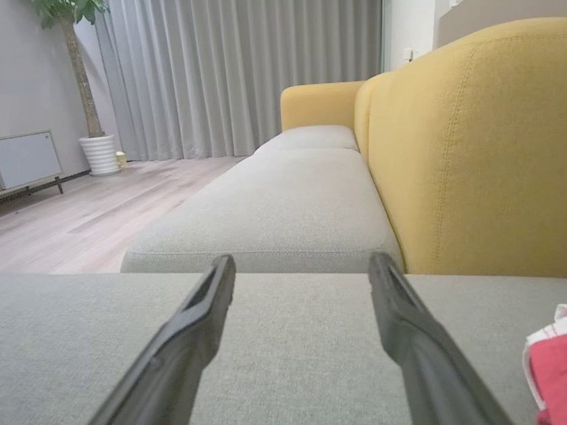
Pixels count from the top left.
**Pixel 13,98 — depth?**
Around 269 cm

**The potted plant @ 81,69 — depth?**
Around 321 cm

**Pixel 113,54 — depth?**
Around 372 cm

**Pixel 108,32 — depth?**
Around 366 cm

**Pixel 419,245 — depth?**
Around 56 cm

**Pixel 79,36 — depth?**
Around 341 cm

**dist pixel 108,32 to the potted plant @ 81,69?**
Around 72 cm

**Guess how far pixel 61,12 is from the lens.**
Around 293 cm

